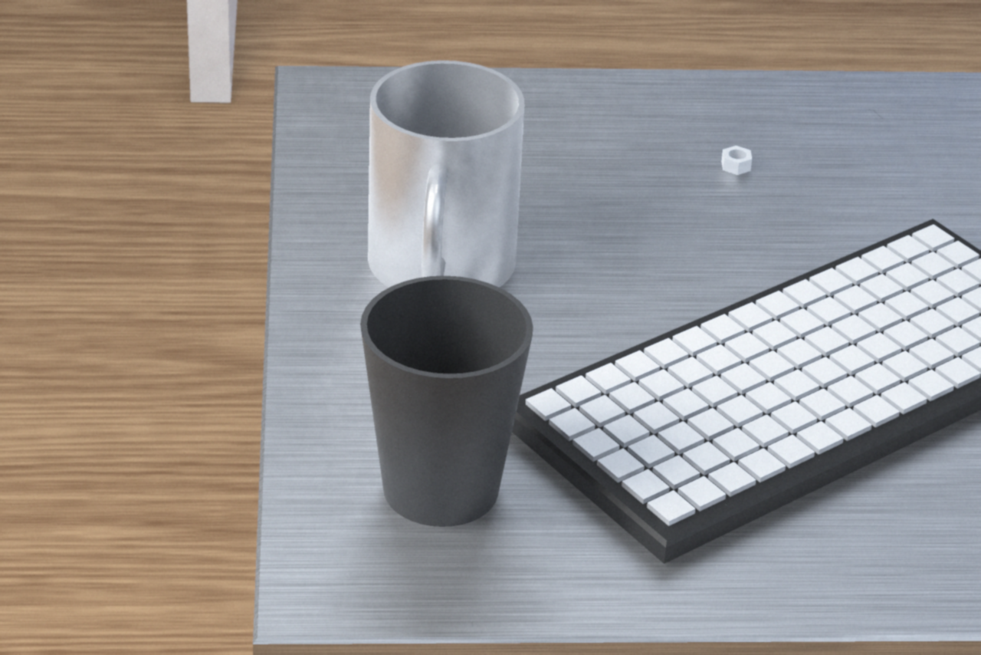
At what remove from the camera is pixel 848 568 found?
119.5 cm

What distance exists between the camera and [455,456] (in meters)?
1.176

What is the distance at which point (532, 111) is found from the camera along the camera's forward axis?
1.514 metres

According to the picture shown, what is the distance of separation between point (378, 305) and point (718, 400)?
7.48 inches

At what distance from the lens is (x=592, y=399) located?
1268 mm

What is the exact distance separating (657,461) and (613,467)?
23 mm

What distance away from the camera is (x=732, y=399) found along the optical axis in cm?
126.8

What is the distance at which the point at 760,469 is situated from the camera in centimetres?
122.5

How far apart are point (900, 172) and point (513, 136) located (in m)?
0.277

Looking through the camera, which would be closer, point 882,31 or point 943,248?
point 943,248

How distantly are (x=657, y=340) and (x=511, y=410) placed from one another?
0.507 feet

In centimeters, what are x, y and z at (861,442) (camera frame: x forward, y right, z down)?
(125.0, 18.2, 5.6)

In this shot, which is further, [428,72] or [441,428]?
[428,72]

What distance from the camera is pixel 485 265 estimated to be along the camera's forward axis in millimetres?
1350

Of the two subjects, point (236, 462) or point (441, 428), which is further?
point (236, 462)

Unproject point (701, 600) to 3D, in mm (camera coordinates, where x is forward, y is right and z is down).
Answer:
(1174, 97, 125)

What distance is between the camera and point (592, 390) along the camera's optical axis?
1.270 m
